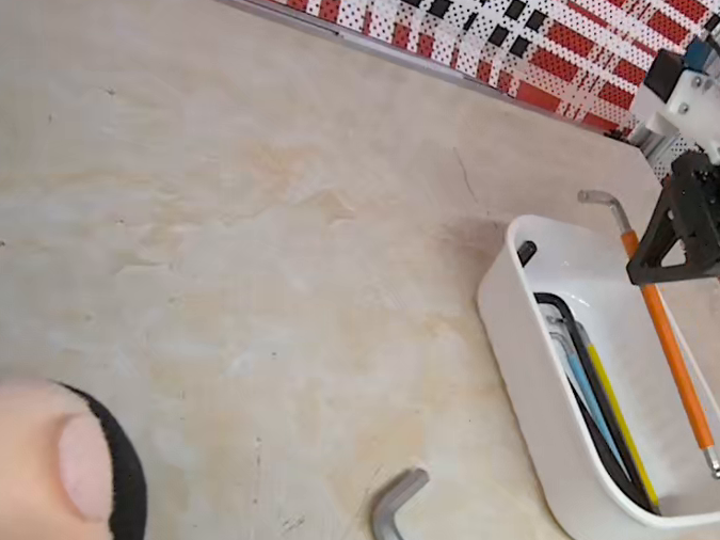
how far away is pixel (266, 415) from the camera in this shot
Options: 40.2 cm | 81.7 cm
40.2 cm
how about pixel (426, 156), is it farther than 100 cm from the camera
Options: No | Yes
No
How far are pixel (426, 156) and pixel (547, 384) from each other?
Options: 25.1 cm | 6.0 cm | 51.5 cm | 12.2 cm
25.1 cm
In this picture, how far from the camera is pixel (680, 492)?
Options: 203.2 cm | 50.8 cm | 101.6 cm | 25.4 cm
50.8 cm
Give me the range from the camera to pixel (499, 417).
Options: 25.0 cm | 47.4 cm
47.4 cm
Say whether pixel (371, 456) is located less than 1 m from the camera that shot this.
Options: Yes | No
Yes
